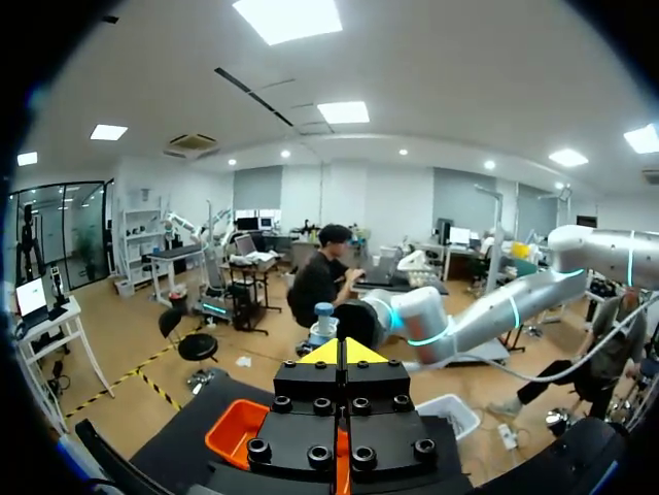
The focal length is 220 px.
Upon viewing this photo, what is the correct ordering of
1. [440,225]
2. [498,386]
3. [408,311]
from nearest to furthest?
1. [408,311]
2. [498,386]
3. [440,225]

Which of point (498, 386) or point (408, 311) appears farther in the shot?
point (498, 386)

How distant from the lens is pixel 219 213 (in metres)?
2.900

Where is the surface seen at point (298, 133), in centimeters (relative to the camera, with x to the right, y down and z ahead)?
(-70.1, -208.5, 319.6)

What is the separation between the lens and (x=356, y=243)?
12.156 feet

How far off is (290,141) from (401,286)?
310.2 cm

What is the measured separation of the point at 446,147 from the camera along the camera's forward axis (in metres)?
3.062

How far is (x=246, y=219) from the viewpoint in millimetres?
5246

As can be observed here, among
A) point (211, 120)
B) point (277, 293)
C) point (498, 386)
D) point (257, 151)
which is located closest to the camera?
point (498, 386)

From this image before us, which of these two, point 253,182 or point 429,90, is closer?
point 429,90

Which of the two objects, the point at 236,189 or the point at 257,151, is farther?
the point at 236,189

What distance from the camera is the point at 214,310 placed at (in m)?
2.213

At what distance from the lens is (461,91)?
4.797 feet

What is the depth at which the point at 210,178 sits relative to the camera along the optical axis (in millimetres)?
4797

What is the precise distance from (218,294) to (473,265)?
4.409 metres

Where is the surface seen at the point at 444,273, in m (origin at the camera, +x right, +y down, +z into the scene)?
(2.249, 0.339, 4.341)

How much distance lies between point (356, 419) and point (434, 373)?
1943mm

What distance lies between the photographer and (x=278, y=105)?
2.153 metres

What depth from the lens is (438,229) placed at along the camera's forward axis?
15.421ft

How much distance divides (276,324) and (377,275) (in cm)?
137.6

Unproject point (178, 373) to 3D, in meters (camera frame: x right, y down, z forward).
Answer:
(-1.364, 0.978, 1.278)

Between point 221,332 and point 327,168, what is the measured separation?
14.124 feet

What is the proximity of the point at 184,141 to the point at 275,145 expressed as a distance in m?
1.714
